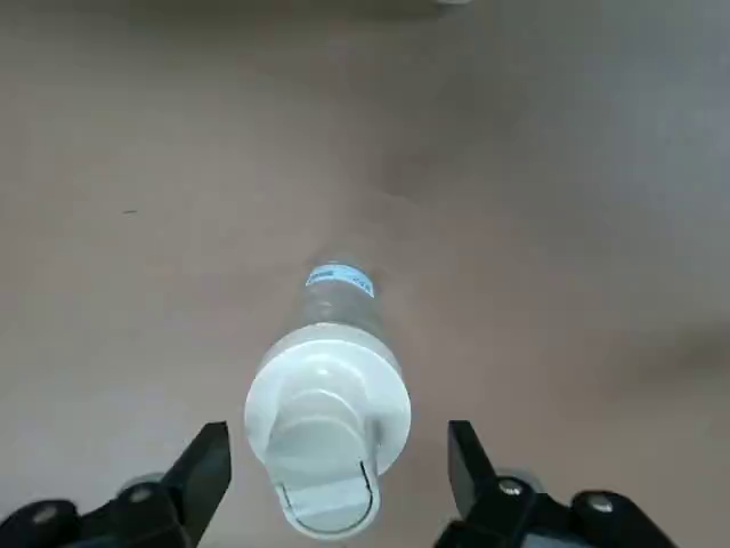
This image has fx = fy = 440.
I'm about to grab the white flip cap. How wide is it?
a) 256 mm
b) 57 mm
c) 94 mm
d) 155 mm
-> b)
In this picture, how far from the camera is the white flip cap?
a) 228 mm
b) 119 mm
c) 62 mm
-> b)
